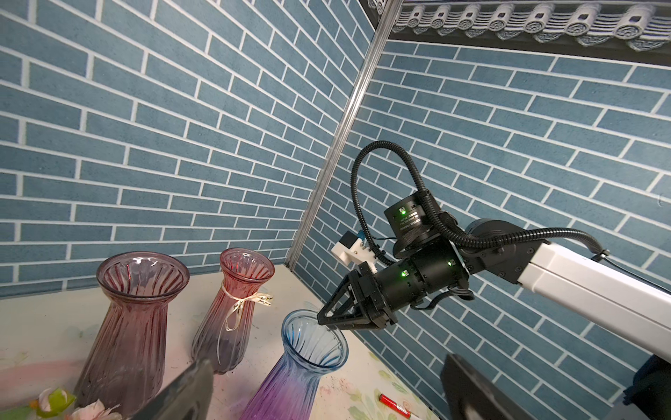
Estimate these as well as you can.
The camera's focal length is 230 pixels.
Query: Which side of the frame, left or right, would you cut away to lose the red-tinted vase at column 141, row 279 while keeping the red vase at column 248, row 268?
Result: left
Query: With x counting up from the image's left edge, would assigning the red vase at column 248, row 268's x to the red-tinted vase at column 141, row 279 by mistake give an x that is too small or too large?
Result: too large
